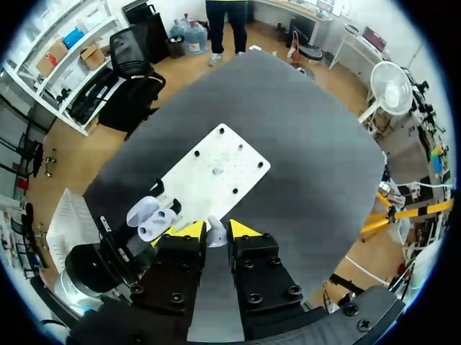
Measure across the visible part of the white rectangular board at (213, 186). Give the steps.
True span ≈ 15.9 cm
Endpoints: (184, 157), (233, 206)
Span in the image = √((233 - 184)² + (206 - 157)²) = 69 px
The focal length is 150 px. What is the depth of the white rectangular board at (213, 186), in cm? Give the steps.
Distance = focal length · true span / span in the image = 150 · 15.9 / 69 = 34.6 cm
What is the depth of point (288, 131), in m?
0.359
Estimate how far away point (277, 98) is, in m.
0.391
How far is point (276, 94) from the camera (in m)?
0.395
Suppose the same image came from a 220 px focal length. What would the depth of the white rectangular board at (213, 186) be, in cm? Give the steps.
Distance = focal length · true span / span in the image = 220 · 15.9 / 69 = 50.7 cm
